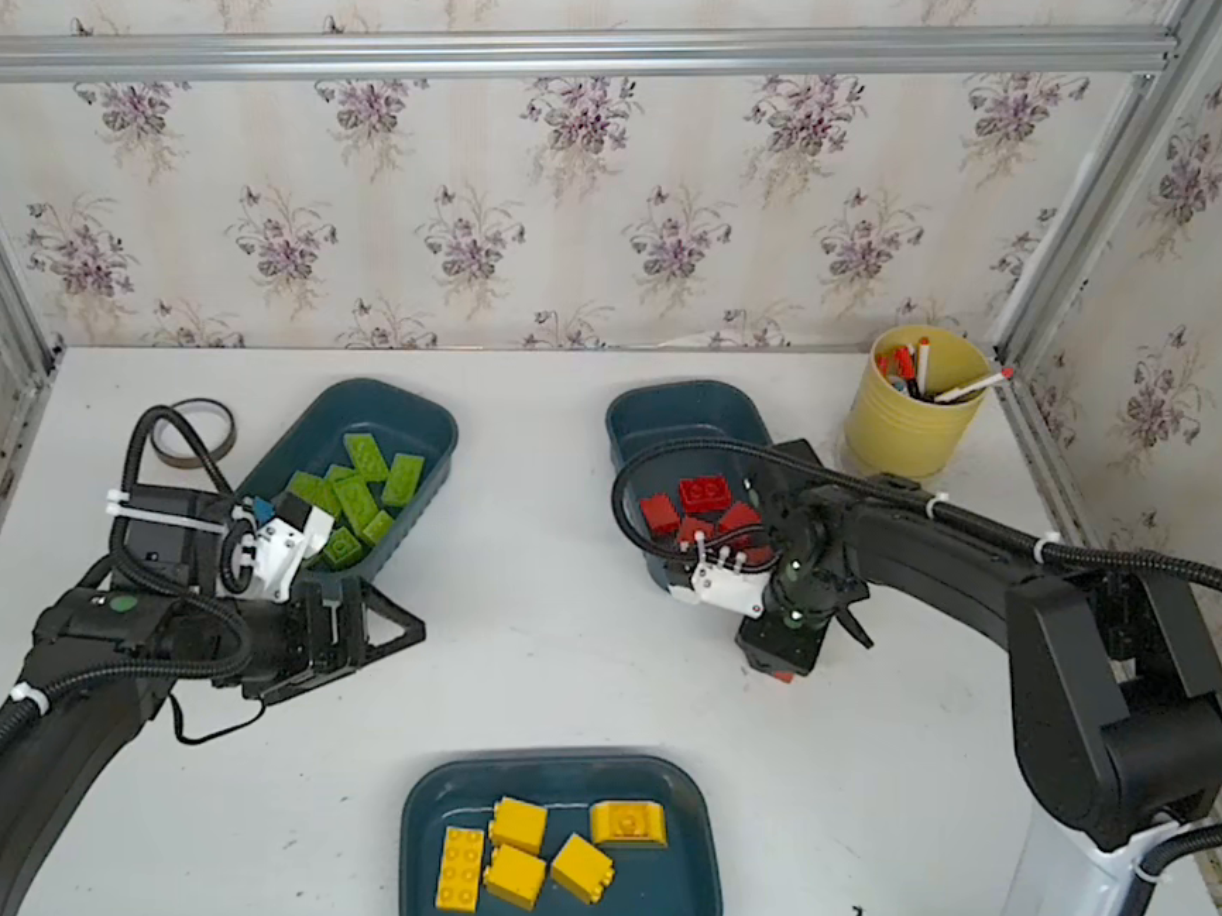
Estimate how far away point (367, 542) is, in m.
1.030
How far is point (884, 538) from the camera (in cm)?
68.1
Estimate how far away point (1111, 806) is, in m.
0.506
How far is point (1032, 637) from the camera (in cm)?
52.5
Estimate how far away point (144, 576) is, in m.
0.657
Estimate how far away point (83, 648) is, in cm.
57.3
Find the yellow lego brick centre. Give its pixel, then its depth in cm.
(518, 820), 85.1 cm
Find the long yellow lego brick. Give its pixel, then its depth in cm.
(462, 853), 84.7 cm
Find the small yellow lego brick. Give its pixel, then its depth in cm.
(515, 875), 82.2 cm
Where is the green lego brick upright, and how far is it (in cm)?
(398, 484), 109.5 cm
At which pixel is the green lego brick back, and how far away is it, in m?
(363, 449), 1.122 m
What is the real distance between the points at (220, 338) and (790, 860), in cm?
85.1
